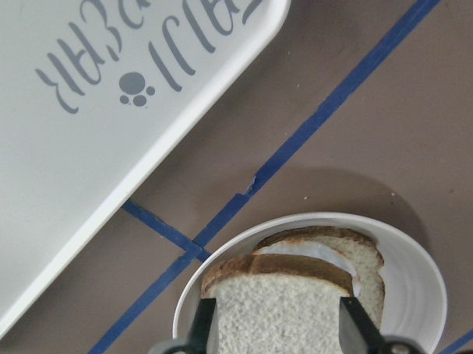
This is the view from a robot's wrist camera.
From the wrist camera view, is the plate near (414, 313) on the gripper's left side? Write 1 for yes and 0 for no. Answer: 0
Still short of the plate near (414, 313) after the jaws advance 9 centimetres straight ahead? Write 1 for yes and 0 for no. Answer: 1
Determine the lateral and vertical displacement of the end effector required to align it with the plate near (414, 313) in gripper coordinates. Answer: right: 11.4 centimetres, down: 5.0 centimetres
